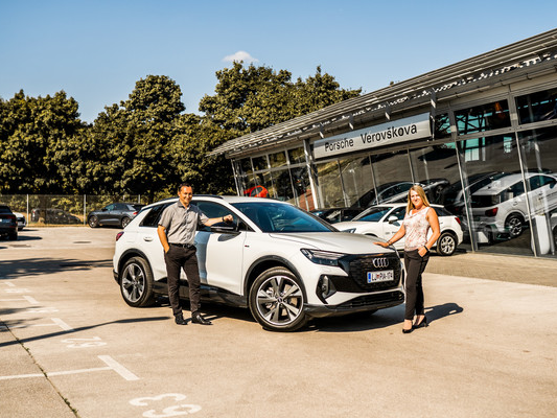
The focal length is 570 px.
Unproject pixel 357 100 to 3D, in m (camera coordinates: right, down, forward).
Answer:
(3.24, -4.41, 23.27)

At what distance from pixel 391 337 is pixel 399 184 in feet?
46.2

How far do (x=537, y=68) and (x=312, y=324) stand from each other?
32.3ft

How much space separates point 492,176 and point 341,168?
26.8 ft

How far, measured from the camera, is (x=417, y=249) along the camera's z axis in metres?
6.81

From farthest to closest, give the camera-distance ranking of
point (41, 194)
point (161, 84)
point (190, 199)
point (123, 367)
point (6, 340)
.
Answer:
point (161, 84) → point (41, 194) → point (190, 199) → point (6, 340) → point (123, 367)

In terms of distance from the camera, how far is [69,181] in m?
41.7

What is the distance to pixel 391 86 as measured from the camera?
72.1 ft

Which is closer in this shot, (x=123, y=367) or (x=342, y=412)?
(x=342, y=412)

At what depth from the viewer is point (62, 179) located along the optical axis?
139ft

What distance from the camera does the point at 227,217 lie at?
7167 millimetres

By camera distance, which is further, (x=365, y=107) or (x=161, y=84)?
(x=161, y=84)

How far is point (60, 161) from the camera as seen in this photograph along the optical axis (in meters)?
41.0

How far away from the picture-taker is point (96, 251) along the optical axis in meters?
19.3

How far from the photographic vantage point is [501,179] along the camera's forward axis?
15940 millimetres

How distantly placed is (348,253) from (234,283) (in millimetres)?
1508

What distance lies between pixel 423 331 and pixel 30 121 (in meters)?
41.7

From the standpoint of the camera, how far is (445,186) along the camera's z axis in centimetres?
1794

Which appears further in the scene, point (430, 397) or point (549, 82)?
point (549, 82)

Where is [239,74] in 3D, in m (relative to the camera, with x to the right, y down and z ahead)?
(-3.90, -13.56, 57.67)

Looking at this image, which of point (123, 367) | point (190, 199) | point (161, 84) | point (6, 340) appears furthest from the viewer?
point (161, 84)

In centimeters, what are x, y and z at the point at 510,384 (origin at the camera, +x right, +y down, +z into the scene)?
(192, 145, 472)

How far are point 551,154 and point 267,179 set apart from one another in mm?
18155
